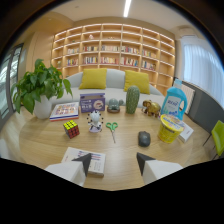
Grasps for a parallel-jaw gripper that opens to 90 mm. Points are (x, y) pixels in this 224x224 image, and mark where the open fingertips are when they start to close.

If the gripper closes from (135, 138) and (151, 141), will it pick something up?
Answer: Yes

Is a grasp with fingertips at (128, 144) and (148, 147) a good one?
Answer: No

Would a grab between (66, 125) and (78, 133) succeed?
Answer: Yes

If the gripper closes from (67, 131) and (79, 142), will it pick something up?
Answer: No

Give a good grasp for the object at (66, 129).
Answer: [[62, 130], [80, 128]]

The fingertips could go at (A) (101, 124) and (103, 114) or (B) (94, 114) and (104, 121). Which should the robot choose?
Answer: B

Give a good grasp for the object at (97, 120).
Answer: [[85, 118], [103, 118]]

